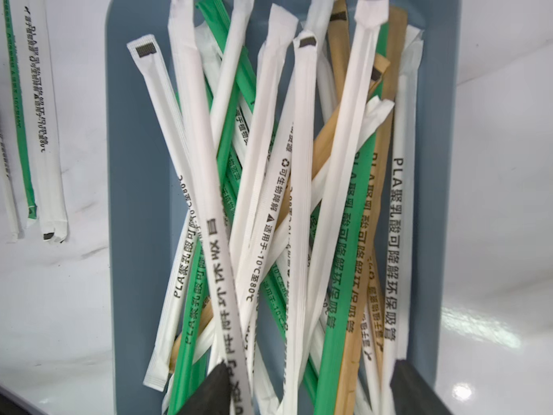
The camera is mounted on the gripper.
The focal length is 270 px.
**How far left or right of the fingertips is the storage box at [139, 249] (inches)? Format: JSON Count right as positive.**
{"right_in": -4.4}

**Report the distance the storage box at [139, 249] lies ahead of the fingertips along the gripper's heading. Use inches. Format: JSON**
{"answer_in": 3.4}

